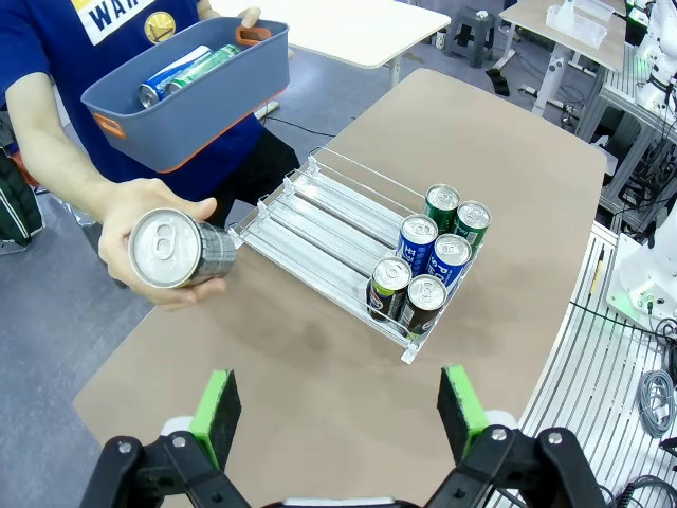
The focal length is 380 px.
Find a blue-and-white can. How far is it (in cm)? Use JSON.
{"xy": [452, 251], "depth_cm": 49.2}
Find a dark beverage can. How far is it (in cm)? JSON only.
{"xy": [386, 288], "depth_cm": 48.5}
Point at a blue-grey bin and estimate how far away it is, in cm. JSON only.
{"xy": [234, 82], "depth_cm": 44.4}
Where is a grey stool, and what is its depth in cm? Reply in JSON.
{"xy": [469, 26], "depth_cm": 253.6}
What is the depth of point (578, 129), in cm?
193.5
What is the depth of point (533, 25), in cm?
121.4
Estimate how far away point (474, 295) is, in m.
0.612
